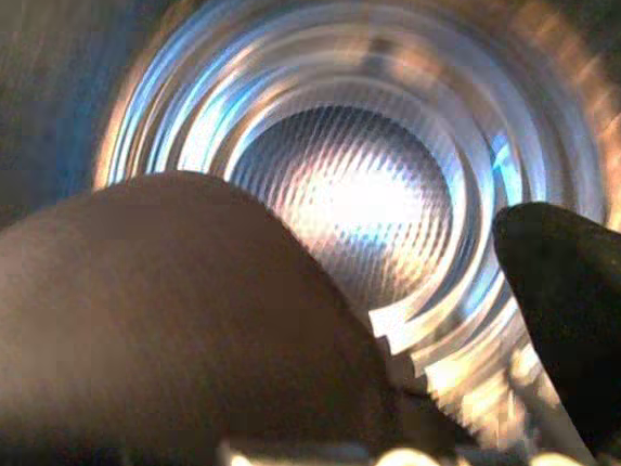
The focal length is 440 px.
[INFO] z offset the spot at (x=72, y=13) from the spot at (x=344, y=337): 12.2 inches.
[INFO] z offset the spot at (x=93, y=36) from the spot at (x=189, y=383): 14.5 inches.
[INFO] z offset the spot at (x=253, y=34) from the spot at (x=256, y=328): 17.3 inches.
